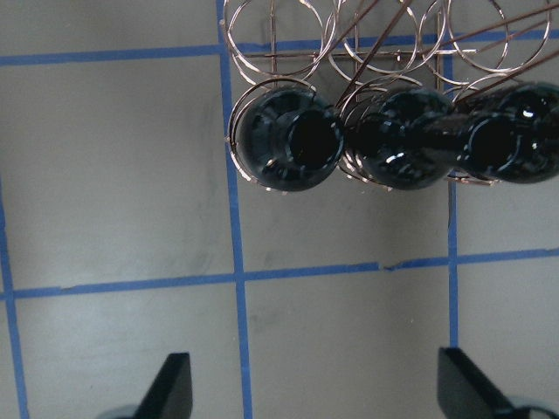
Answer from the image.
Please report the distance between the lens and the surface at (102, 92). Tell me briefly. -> The camera is separated from the surface at (102, 92) by 41.1 centimetres.
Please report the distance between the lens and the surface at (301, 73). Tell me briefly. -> The camera is separated from the surface at (301, 73) by 41.9 centimetres.
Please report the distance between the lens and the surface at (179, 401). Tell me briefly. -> The camera is separated from the surface at (179, 401) by 12.8 centimetres.
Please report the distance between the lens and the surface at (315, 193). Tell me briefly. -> The camera is separated from the surface at (315, 193) by 43.4 centimetres.
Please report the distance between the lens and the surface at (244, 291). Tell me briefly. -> The camera is separated from the surface at (244, 291) by 44.0 centimetres.
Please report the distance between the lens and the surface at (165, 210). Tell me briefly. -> The camera is separated from the surface at (165, 210) by 42.7 centimetres.
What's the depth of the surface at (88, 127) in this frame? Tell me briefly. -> Looking through the camera, the surface at (88, 127) is about 41.4 centimetres away.
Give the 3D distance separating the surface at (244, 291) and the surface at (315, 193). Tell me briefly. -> Straight-line distance, the surface at (244, 291) to the surface at (315, 193): 13.2 centimetres.
